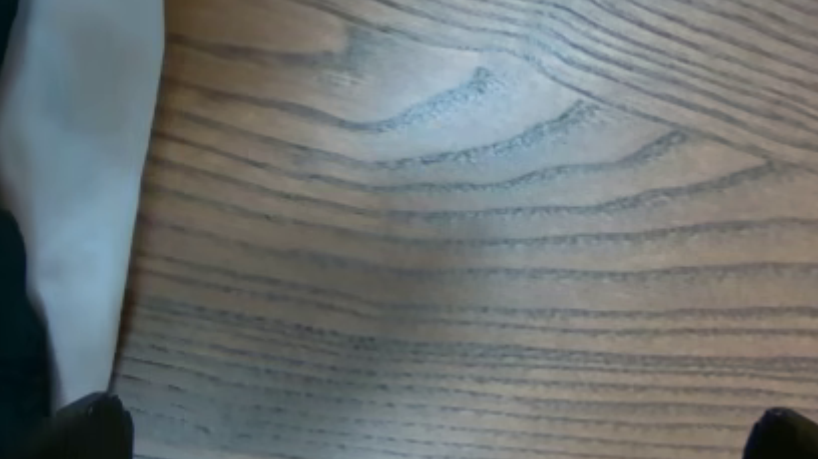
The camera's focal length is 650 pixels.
the whitish garment at pixel (61,147) position wrt fingertips ... Left: 81 millimeters, up: 22 millimeters, forward: 59 millimeters
